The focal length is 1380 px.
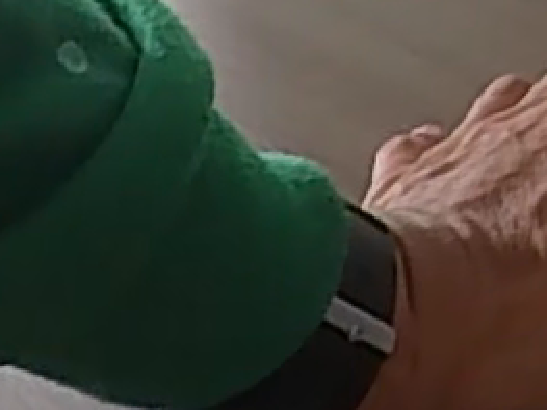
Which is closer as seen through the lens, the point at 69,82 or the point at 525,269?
the point at 69,82

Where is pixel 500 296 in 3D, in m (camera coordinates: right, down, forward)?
(0.048, 0.020, 0.295)

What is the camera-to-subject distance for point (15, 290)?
0.789ft

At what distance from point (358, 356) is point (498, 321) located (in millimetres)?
33

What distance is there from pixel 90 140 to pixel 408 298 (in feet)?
0.276

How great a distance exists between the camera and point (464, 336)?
0.291 meters

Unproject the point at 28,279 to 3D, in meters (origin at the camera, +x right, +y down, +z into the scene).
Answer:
(-0.042, 0.013, 0.240)

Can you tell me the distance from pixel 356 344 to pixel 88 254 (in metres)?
0.065

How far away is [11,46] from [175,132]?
0.106 feet

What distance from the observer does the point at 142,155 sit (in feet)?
0.787

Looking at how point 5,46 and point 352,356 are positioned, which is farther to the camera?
point 352,356

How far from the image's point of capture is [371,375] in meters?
0.283

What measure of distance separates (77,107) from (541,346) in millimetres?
113

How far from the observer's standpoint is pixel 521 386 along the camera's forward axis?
11.63 inches

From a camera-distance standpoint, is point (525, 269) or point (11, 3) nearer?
point (11, 3)

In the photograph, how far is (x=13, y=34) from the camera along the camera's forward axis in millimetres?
231

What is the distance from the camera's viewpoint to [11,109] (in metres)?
0.231

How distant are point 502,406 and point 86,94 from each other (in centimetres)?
11.8

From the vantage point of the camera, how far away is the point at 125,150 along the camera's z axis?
0.239m

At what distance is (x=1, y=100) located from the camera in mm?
230

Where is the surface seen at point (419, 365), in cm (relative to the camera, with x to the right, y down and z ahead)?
(3.1, 3.4, 29.1)
